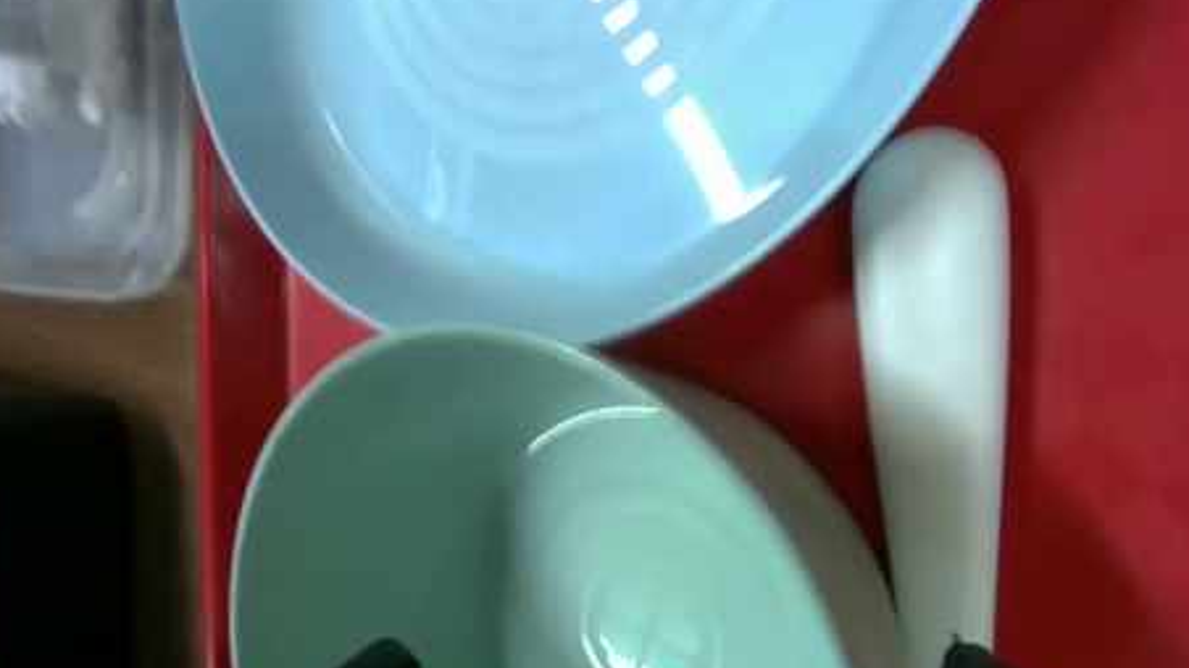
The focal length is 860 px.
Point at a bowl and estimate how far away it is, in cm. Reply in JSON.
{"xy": [530, 511], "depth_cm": 16.5}
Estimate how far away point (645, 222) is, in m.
0.149
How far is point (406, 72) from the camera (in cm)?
17.6
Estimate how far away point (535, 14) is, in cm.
15.8
